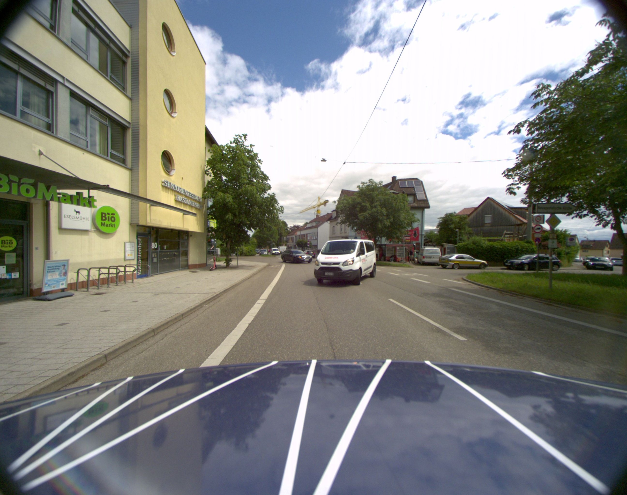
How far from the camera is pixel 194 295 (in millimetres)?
7997

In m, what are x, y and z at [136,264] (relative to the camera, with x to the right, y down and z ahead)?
(-8.77, 0.71, 10.85)

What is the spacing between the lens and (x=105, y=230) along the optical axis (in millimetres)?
8895

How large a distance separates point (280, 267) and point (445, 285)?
12.9 meters

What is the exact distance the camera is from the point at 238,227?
18653 millimetres

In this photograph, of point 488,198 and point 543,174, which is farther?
point 488,198

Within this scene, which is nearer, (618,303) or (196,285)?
(618,303)

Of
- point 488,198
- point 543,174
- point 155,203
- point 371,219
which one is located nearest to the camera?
point 543,174

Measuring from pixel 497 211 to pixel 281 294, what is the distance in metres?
33.9

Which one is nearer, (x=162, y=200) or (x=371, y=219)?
(x=162, y=200)

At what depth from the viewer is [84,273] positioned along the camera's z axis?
7.73 metres

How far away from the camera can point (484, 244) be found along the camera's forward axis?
73.7ft

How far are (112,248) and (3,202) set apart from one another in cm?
359

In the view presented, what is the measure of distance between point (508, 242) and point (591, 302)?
21.3m

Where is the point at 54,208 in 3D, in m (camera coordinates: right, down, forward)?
(-8.47, -1.34, 7.16)

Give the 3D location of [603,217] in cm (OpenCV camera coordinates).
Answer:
(1648, -185, 1255)

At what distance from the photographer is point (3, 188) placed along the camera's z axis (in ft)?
16.2

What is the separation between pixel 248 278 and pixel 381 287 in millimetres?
7222

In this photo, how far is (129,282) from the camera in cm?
1029

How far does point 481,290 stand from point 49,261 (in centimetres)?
1611

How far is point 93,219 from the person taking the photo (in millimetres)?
8376

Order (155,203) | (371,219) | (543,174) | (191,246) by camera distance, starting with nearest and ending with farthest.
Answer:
(543,174)
(155,203)
(191,246)
(371,219)

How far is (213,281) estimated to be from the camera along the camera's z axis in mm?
11448
